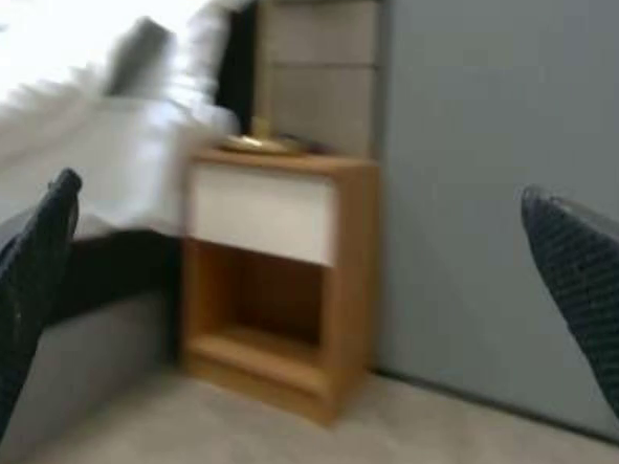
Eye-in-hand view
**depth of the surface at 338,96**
4.4 feet

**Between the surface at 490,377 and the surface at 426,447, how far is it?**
0.9 feet

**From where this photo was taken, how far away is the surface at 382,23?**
4.2 feet

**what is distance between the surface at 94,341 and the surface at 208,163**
1.3 feet

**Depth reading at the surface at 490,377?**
4.2 feet

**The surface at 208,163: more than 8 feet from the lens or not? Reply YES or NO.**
NO

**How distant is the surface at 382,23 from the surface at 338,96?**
0.6 feet

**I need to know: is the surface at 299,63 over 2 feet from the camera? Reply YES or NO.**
YES

